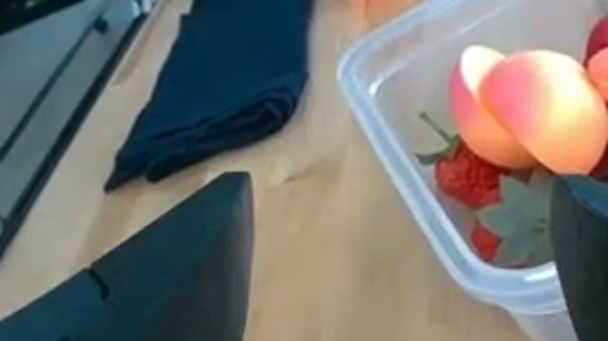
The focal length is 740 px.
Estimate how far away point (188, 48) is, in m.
0.57
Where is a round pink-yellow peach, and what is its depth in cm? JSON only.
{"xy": [539, 93], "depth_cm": 24.9}
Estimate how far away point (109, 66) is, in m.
0.66
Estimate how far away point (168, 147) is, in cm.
45.5
